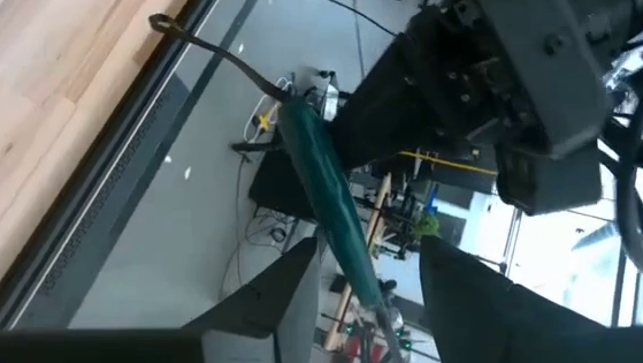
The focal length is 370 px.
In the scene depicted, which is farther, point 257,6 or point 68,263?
point 257,6

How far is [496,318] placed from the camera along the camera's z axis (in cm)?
6.3

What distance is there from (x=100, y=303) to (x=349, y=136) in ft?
5.97

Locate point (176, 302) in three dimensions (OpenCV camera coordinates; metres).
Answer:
(-0.823, 0.688, 2.131)

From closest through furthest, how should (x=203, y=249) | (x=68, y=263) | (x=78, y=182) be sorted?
(x=78, y=182) → (x=68, y=263) → (x=203, y=249)

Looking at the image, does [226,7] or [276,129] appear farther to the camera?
[276,129]

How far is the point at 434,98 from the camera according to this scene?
15.0cm

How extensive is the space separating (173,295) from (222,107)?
1.07 meters

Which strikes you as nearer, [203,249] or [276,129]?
[203,249]

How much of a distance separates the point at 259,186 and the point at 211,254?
53.6 cm

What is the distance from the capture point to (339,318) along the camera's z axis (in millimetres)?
2331

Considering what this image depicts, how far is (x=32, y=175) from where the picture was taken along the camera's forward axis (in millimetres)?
354

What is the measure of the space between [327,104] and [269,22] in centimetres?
90.6

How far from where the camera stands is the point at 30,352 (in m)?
0.04

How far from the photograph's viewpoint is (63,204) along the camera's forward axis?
38.0cm

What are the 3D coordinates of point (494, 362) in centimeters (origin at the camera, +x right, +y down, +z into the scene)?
(3.1, 3.2, 6.4)

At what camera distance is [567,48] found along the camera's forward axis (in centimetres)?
9.4

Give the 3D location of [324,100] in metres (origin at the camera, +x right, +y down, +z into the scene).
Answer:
(0.031, -0.631, 2.935)

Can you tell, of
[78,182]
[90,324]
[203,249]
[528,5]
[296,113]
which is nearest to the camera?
[528,5]

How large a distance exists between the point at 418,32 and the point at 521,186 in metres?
0.10

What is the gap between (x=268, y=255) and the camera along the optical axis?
3.13 metres

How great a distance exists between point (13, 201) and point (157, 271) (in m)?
1.71

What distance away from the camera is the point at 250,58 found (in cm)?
212.8
